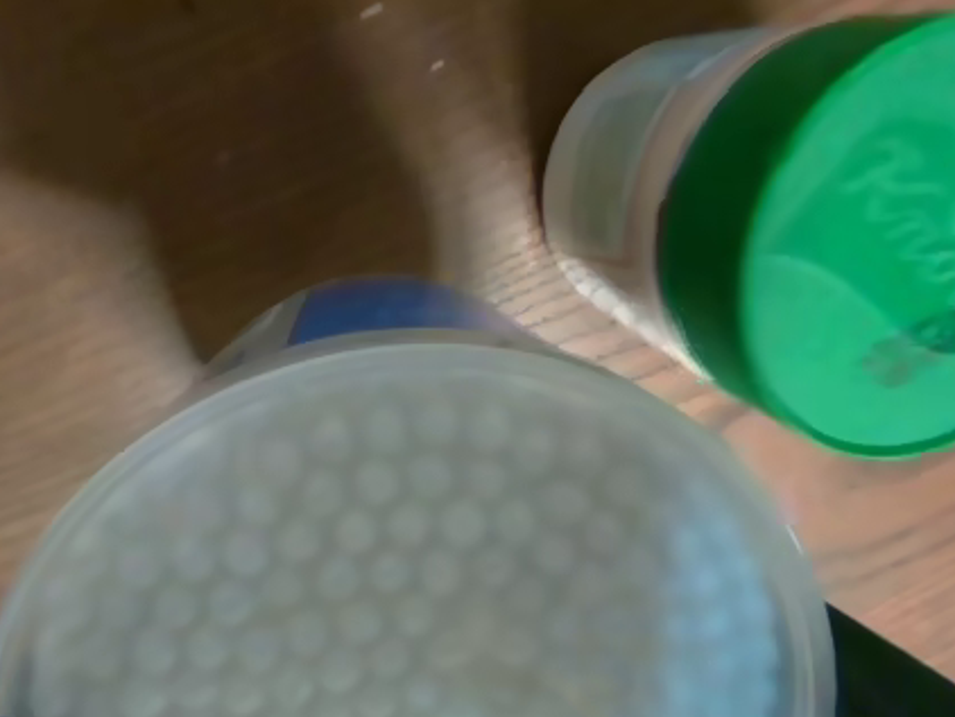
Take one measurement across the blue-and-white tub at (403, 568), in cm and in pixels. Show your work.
Real size ≈ 6.9 cm
Edge pixels: (55, 520), (784, 520)
Size in pixels = 784 − 55 = 729 px
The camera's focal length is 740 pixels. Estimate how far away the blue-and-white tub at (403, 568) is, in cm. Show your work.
Depth = focal length × real size ÷ size in pixels = 740 × 6.9 ÷ 729 = 7.0 cm
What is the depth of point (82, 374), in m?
0.169
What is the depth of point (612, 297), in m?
0.154
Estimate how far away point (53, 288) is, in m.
0.162
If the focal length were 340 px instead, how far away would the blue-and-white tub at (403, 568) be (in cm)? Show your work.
Depth = focal length × real size ÷ size in pixels = 340 × 6.9 ÷ 729 = 3.2 cm
